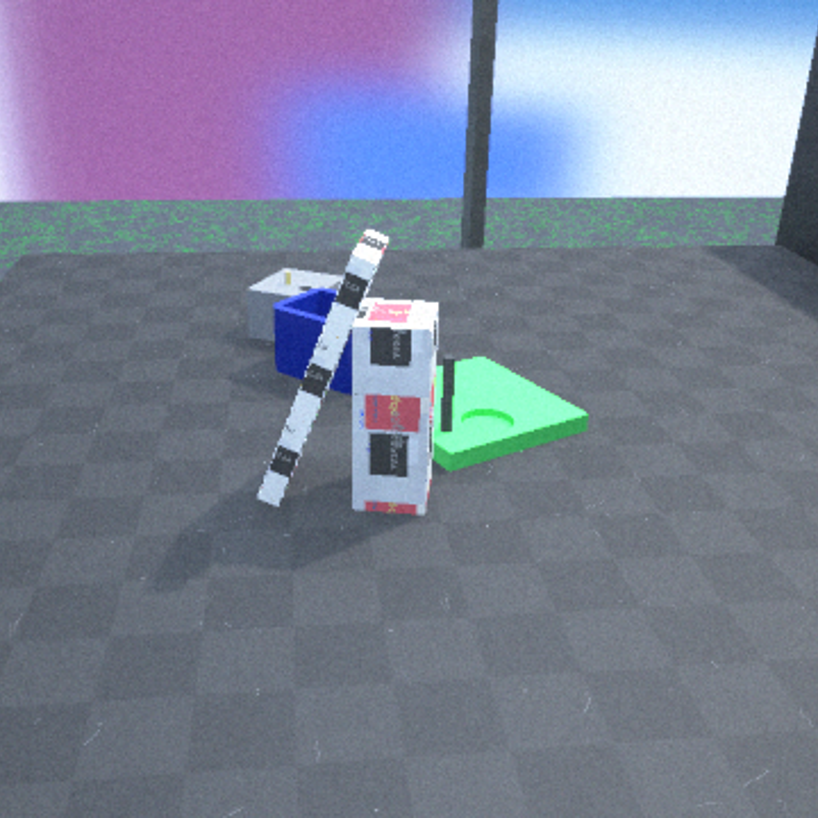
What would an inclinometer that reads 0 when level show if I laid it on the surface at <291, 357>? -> around 90°
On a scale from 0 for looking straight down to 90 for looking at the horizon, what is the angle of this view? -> around 65°
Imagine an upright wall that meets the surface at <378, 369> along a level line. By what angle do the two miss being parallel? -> around 0°
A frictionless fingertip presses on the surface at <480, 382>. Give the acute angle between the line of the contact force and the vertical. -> around 0°
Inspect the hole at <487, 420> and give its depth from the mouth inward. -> around 0.6 cm
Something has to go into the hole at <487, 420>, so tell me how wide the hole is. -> around 4.0 cm
